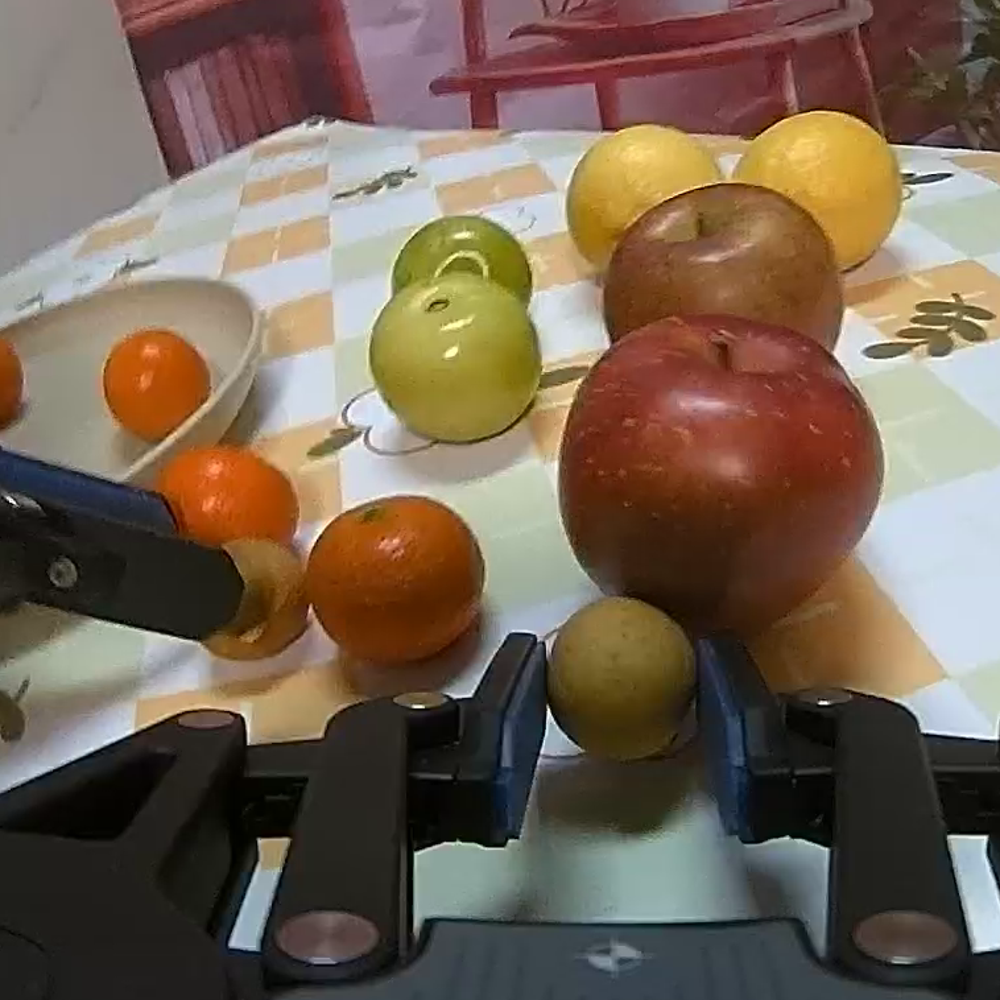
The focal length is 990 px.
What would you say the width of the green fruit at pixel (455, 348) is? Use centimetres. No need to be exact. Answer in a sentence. The width of the green fruit at pixel (455, 348) is 5 centimetres.
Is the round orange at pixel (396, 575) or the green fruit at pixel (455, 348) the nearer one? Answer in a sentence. Between the green fruit at pixel (455, 348) and the round orange at pixel (396, 575), the nearer to the camera turns out to be the round orange.
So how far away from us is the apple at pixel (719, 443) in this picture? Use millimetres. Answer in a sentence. Looking through the camera, the apple at pixel (719, 443) is about 148 millimetres away.
